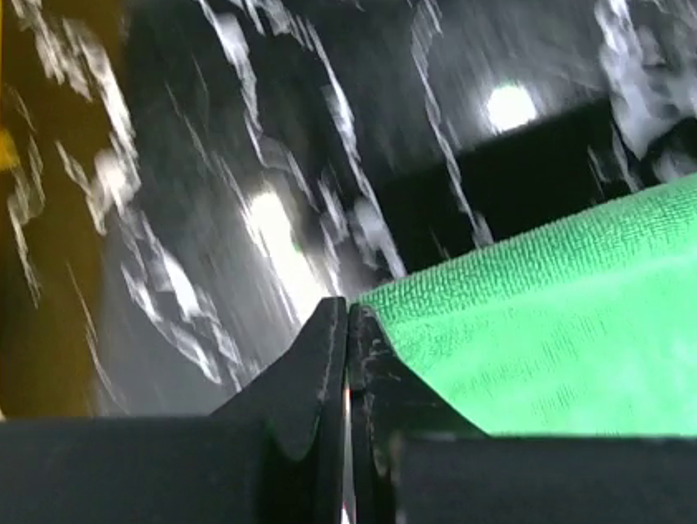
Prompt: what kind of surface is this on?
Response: glossy black marble-look surface with white veins

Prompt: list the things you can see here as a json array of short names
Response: ["green towel", "black marble-look surface", "dark gripper jaws"]

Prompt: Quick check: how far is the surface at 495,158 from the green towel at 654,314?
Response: 6 cm.

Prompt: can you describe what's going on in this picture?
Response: a dark gripper with its jaws closed is at the bottom of the view, right by the edge of a bright green towel. the towel lies on a shiny black surface with white marble-like veins that's reflecting some bright lights. the left side has a brownish-yellow tint, and the picture is a bit blurry.

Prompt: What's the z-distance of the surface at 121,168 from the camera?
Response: 20 cm.

